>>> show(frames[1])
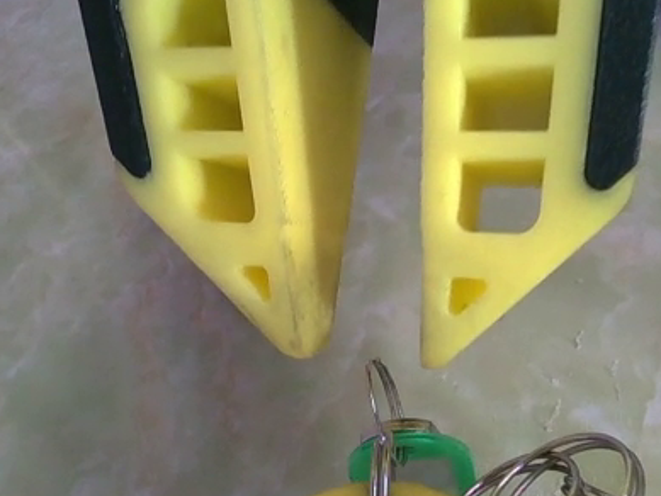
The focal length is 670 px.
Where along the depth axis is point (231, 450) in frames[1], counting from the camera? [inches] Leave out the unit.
10.5
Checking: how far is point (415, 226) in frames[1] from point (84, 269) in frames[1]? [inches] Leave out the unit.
7.1
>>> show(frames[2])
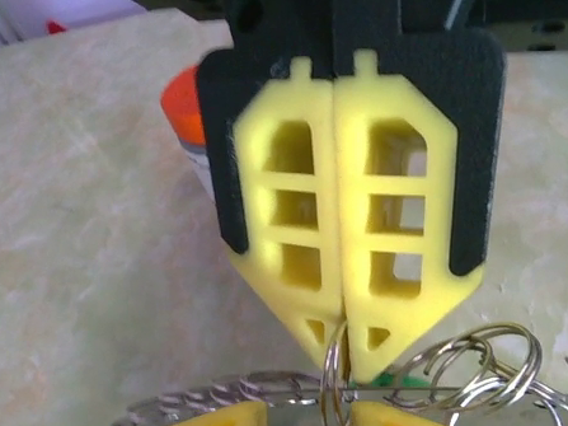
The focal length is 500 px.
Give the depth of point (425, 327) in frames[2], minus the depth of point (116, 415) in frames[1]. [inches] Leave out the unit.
-7.9
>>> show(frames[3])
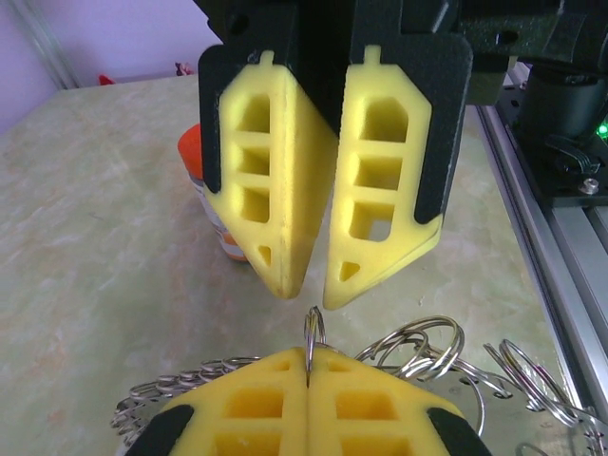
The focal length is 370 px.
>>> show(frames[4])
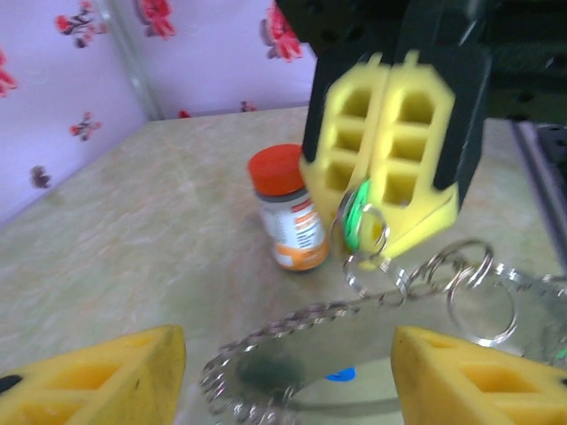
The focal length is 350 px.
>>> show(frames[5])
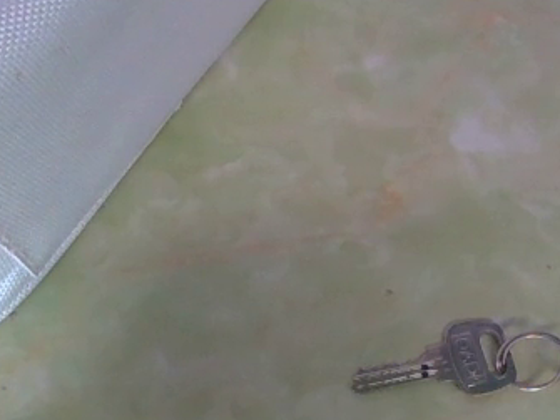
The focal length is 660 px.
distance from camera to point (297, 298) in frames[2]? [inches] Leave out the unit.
4.0
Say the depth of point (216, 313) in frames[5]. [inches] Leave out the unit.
8.4
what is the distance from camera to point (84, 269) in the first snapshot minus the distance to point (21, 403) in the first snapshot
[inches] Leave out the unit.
2.1
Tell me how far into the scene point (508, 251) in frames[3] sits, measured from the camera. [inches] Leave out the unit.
10.9
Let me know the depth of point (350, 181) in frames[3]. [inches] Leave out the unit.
3.5
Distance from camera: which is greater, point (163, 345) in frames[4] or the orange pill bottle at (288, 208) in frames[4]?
orange pill bottle at (288, 208) in frames[4]
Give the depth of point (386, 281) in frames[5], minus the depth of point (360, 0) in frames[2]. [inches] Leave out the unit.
5.6
